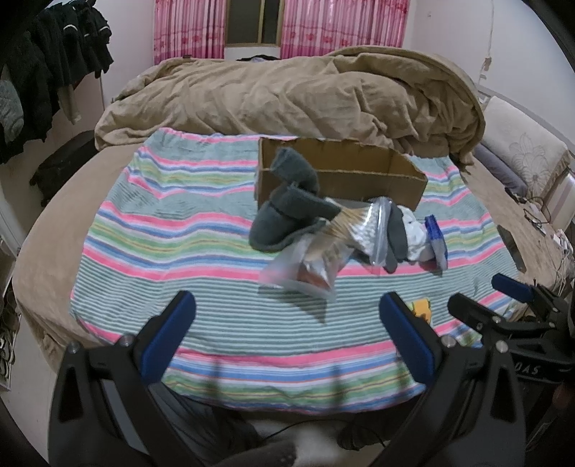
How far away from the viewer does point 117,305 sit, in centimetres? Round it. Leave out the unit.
18

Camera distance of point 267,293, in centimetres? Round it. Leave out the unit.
22

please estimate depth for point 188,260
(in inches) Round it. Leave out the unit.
9

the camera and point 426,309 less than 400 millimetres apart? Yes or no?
Yes.

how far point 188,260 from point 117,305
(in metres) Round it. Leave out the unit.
0.10

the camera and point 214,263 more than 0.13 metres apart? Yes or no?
Yes.

